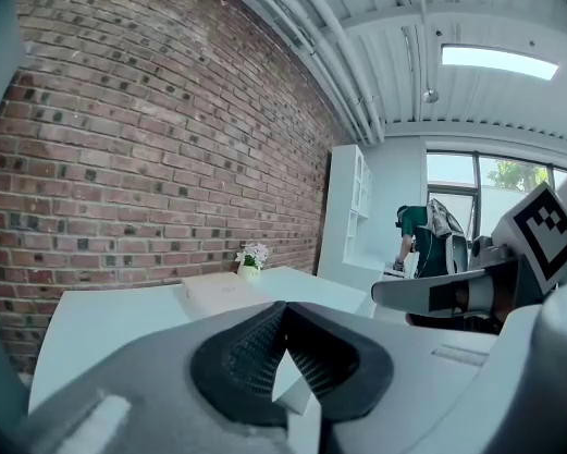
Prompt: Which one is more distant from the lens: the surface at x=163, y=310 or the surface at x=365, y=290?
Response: Of the two, the surface at x=163, y=310 and the surface at x=365, y=290, the farther is the surface at x=365, y=290.

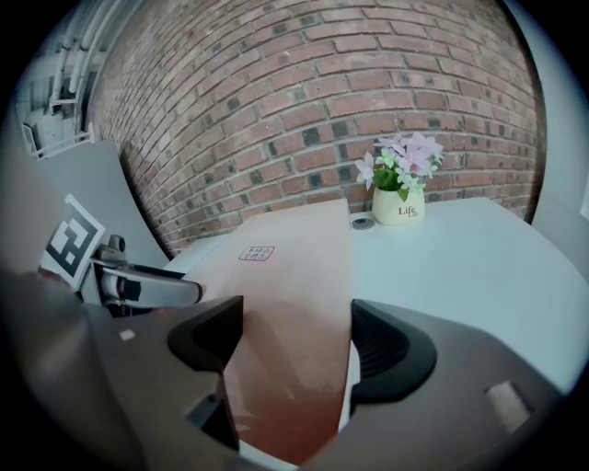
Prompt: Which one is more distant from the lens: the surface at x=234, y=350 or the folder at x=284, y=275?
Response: Of the two, the surface at x=234, y=350 and the folder at x=284, y=275, the farther is the folder at x=284, y=275.

